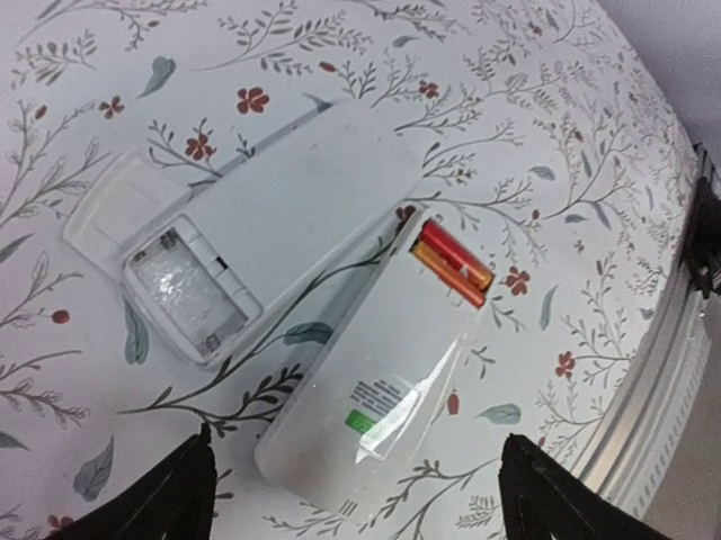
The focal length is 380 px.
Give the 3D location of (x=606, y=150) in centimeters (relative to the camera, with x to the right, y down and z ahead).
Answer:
(21.5, -9.9, 27.5)

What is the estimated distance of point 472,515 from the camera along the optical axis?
0.534 feet

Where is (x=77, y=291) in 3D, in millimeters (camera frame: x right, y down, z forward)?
(-111, 11, 125)

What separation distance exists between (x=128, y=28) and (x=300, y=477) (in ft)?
0.749

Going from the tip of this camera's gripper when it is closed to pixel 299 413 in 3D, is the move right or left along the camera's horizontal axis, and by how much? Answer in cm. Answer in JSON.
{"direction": "left", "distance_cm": 2.1}

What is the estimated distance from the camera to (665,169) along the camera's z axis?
12.78 inches

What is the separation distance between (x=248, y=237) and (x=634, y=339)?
278mm

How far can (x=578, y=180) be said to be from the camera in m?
0.245

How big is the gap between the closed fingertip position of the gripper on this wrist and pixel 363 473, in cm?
4.8

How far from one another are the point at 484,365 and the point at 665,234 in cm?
26.9

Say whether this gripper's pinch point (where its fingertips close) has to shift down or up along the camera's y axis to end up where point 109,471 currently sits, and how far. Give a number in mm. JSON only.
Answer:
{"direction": "down", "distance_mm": 30}

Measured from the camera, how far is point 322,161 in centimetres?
15.4

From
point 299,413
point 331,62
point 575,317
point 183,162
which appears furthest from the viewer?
point 575,317

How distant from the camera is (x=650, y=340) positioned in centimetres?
24.6

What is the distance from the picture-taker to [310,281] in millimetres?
161

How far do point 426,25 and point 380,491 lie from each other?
0.891 feet

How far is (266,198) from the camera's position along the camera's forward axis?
14.2 centimetres

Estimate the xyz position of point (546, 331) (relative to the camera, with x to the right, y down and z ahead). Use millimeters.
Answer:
(110, 39, 203)

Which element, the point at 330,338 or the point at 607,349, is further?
the point at 607,349

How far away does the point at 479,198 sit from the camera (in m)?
0.204

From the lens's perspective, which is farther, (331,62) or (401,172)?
(331,62)

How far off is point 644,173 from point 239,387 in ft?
1.275

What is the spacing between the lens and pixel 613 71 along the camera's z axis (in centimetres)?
33.0

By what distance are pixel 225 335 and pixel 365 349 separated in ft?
0.176

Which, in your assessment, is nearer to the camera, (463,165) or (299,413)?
(299,413)

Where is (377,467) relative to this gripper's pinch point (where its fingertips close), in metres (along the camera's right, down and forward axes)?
(0.008, 0.027, 0.042)

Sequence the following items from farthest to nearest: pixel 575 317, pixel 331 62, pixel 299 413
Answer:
pixel 575 317
pixel 331 62
pixel 299 413
